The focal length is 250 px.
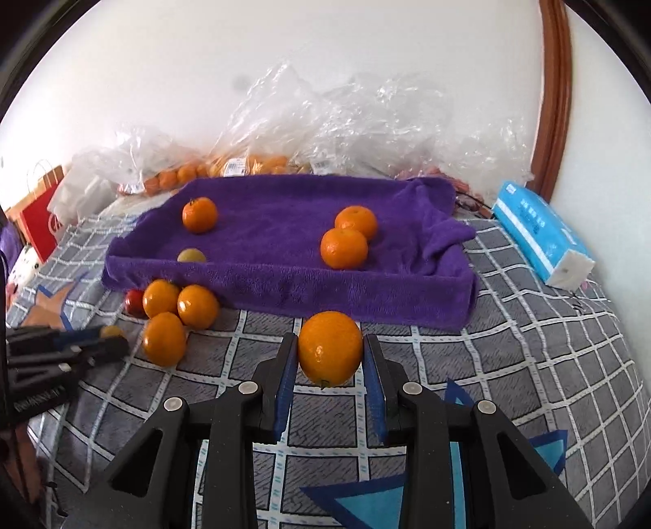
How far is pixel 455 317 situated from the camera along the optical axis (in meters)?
0.166

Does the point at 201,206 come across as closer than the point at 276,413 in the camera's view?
No

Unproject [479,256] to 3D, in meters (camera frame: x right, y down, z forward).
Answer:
(0.167, -0.023, 0.247)

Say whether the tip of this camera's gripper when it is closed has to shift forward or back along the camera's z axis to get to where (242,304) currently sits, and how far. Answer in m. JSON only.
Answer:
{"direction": "forward", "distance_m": 0.049}

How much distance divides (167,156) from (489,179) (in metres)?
0.590

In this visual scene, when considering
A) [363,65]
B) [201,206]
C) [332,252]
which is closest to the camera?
[332,252]

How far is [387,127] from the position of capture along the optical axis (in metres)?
0.300

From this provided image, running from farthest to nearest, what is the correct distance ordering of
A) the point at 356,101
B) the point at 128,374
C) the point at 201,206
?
1. the point at 356,101
2. the point at 201,206
3. the point at 128,374

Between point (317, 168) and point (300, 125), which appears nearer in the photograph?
point (317, 168)

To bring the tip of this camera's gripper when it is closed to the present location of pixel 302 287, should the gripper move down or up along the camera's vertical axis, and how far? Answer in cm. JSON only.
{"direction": "up", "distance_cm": 2.9}

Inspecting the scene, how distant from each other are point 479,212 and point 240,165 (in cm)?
39.8

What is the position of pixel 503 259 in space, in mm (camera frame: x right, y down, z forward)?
(194, -21, 232)

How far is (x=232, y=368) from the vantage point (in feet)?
0.475

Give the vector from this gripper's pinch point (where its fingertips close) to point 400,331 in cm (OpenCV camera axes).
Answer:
(4.9, 0.2, 4.1)

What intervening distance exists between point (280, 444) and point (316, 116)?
44.2cm

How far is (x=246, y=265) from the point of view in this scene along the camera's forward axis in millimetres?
167

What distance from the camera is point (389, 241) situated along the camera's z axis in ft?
0.819

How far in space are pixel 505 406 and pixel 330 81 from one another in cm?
52.3

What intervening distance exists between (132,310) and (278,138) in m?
0.351

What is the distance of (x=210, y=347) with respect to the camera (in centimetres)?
15.6

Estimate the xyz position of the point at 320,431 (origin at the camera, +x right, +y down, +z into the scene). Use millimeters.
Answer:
(-6, 83, 116)

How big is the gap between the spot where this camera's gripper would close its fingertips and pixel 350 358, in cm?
2.9

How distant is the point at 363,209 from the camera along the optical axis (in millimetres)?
239

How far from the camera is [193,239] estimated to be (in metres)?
0.250

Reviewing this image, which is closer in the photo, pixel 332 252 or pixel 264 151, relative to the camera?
pixel 332 252

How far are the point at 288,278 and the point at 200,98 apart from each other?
1.640ft

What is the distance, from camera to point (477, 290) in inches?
7.39
